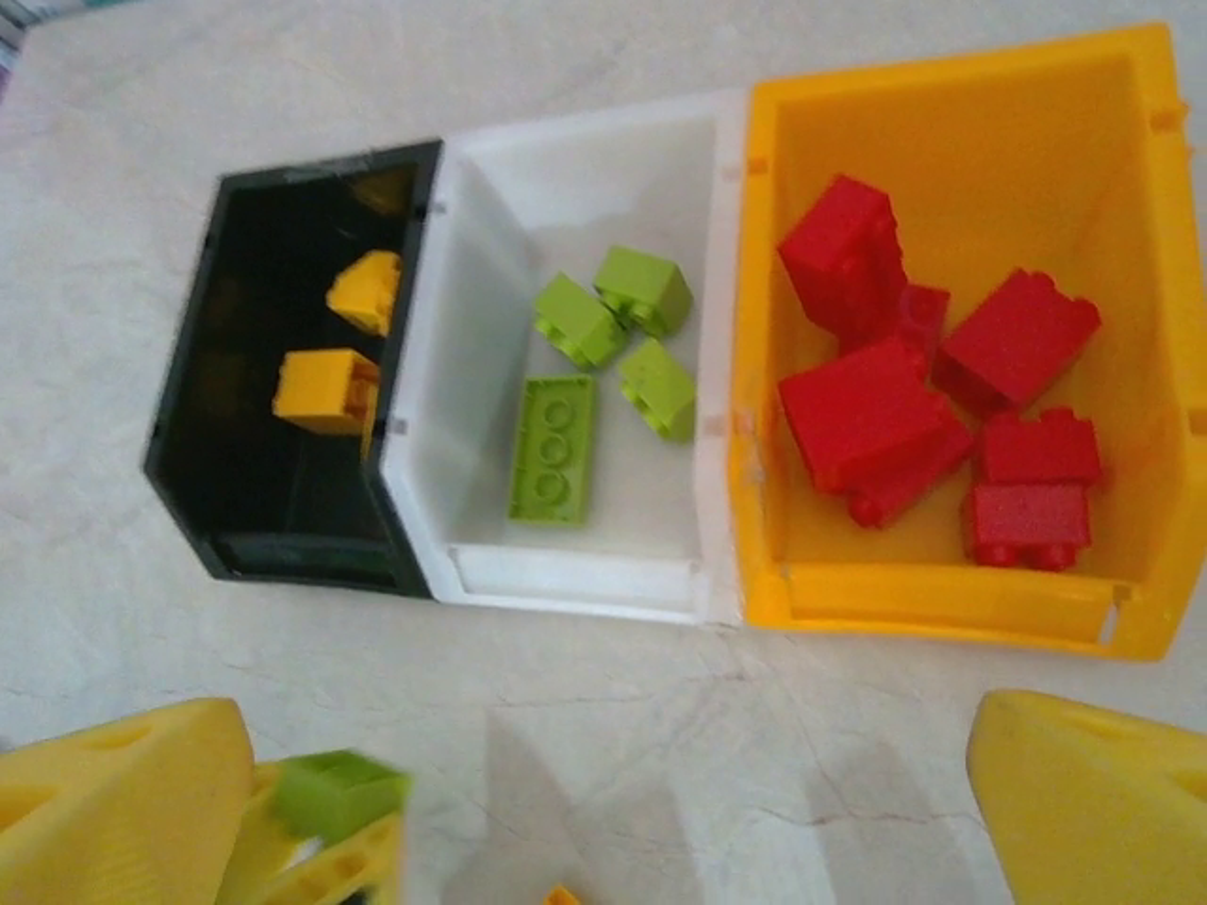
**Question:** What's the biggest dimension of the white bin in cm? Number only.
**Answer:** 18.3

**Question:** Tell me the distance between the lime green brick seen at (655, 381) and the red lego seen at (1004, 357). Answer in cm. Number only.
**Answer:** 11.8

